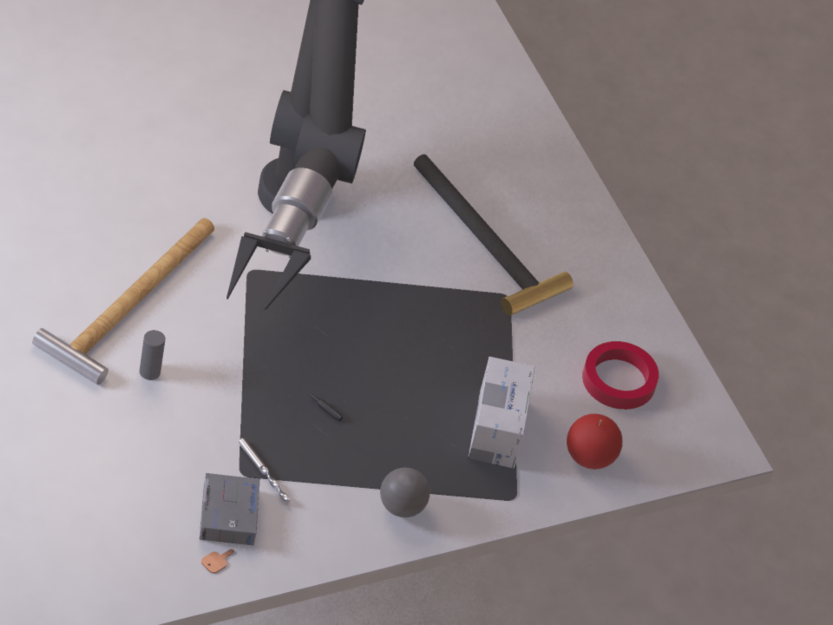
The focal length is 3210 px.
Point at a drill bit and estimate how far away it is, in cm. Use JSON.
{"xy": [263, 469], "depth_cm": 429.9}
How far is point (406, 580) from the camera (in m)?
5.34
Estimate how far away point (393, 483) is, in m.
4.25
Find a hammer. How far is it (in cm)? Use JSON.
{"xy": [119, 308], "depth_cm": 442.5}
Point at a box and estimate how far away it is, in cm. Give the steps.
Position in the image: (229, 509)
Endpoints: (202, 506), (257, 512)
Apparent size = sqrt((257 - 202)^2 + (512 - 506)^2) = 55 px
Actual size: about 7.3 cm
Depth = focal length * actual size / apparent size = 3210 * 7.3 / 55 = 426.1 cm
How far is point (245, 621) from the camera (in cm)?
523.5
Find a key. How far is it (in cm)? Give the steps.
Position in the image: (215, 561)
Endpoints: (206, 567), (233, 550)
Apparent size = sqrt((233 - 206)^2 + (567 - 550)^2) = 32 px
Actual size: about 4.4 cm
Depth = focal length * actual size / apparent size = 3210 * 4.4 / 32 = 441.4 cm
